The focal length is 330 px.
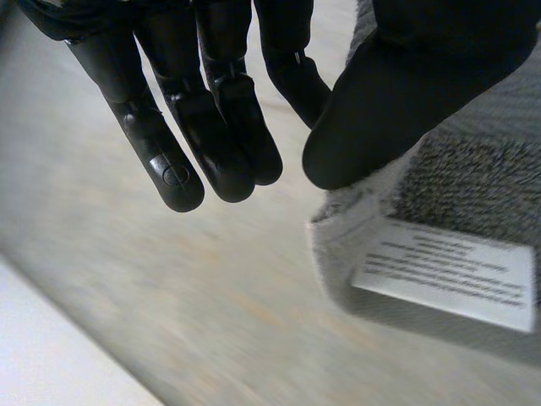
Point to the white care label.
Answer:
(444, 276)

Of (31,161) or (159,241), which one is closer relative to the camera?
(159,241)

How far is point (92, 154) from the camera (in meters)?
0.811

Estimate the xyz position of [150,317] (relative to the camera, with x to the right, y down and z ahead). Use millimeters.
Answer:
(-232, 215, 635)

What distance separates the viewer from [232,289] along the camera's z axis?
57.8cm

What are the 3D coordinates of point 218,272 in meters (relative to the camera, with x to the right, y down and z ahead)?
(-0.095, 0.120, 0.598)

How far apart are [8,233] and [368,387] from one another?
96.9 cm

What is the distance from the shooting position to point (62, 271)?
770 millimetres

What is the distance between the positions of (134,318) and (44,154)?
0.570 metres

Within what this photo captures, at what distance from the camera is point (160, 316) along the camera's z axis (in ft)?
2.059

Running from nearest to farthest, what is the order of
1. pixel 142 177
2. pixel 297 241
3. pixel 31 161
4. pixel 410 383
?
1. pixel 410 383
2. pixel 297 241
3. pixel 142 177
4. pixel 31 161

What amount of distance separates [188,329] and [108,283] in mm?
230

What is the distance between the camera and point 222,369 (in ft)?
1.813

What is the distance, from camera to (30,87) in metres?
1.003

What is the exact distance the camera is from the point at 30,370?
1.684ft

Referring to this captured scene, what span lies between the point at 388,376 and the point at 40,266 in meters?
0.816

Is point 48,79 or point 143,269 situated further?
point 48,79

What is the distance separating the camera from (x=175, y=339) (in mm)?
603
